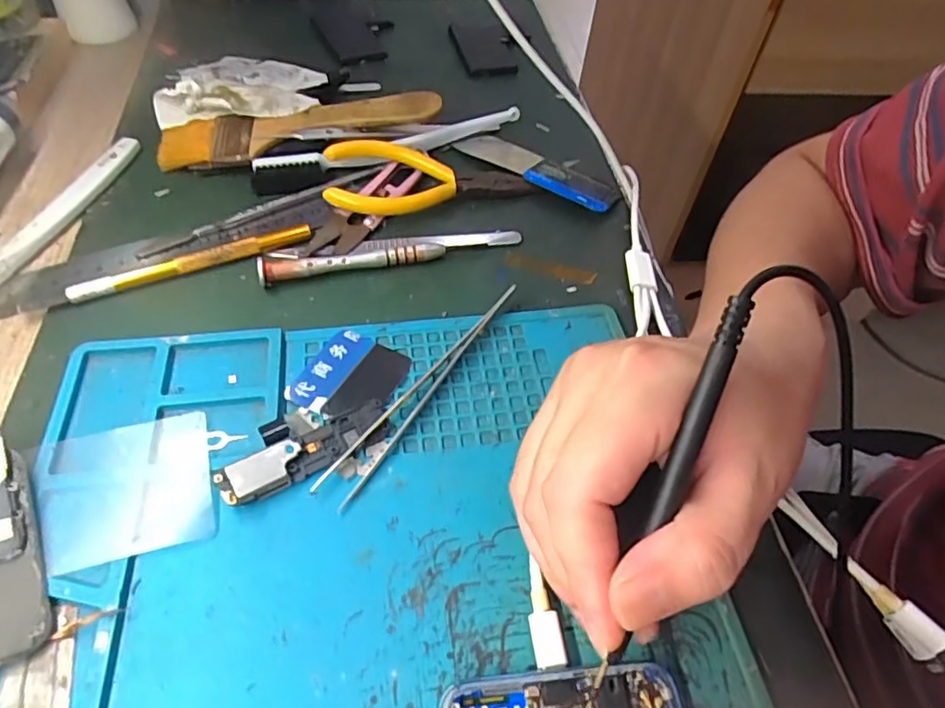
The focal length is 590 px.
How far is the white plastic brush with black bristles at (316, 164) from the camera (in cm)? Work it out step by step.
Opposite edges: (251, 170), (520, 117)
Actual size across the line of sight ≈ 16.5 cm
Size in the image = √((520 - 251)² + (170 - 117)²) = 274 px
Depth = focal length × actual size / size in the image = 590 × 16.5 / 274 = 35.5 cm
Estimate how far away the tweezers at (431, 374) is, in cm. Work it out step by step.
Opposite edges: (515, 290), (339, 508)
Actual size across the line of sight ≈ 12.1 cm
Size in the image = √((515 - 339)² + (508 - 290)²) = 280 px
Depth = focal length × actual size / size in the image = 590 × 12.1 / 280 = 25.5 cm
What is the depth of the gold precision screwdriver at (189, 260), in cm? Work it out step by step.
Opposite edges: (66, 296), (312, 231)
Actual size across the line of sight ≈ 12.7 cm
Size in the image = √((312 - 66)² + (296 - 231)²) = 254 px
Depth = focal length × actual size / size in the image = 590 × 12.7 / 254 = 29.5 cm
